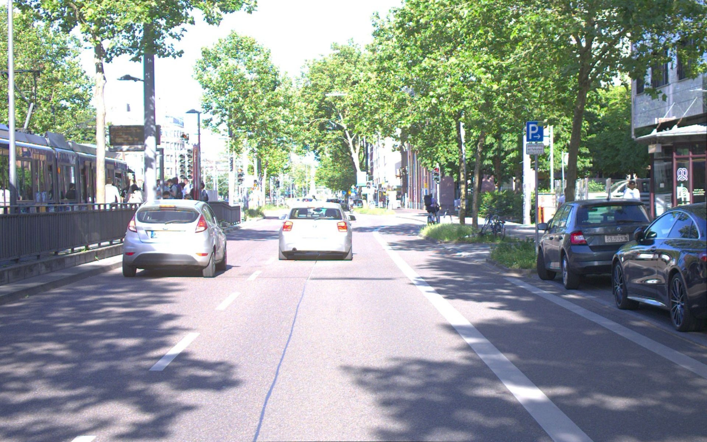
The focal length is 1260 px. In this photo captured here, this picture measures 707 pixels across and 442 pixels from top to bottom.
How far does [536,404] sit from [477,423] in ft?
2.76

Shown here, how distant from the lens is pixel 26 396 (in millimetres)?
9551

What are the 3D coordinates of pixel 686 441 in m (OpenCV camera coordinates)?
(2.18, 1.45, 8.19)

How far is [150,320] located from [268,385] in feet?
18.1

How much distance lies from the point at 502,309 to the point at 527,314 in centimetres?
76

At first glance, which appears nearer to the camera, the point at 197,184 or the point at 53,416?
the point at 53,416

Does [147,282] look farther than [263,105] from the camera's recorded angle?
No

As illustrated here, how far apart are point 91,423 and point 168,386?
173cm

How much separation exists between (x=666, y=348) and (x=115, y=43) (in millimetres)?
22754

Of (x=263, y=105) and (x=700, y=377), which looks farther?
(x=263, y=105)

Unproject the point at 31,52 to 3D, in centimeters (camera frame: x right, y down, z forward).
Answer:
(-1872, -951, 7381)

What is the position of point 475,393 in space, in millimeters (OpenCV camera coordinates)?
(991, 1403, 10065)

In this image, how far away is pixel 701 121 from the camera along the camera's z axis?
5174 cm

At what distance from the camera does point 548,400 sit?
32.0 feet

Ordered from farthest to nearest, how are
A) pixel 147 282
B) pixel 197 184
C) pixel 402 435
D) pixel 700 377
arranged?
pixel 197 184 > pixel 147 282 > pixel 700 377 > pixel 402 435

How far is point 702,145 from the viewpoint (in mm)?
45411

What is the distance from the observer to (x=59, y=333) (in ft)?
46.0

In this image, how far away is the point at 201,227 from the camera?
73.6ft

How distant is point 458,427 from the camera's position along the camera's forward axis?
8.64 metres

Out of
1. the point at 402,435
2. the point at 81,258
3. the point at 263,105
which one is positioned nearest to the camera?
the point at 402,435

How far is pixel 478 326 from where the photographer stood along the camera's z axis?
49.4ft

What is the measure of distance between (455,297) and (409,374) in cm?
833

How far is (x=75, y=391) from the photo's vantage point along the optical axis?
995cm
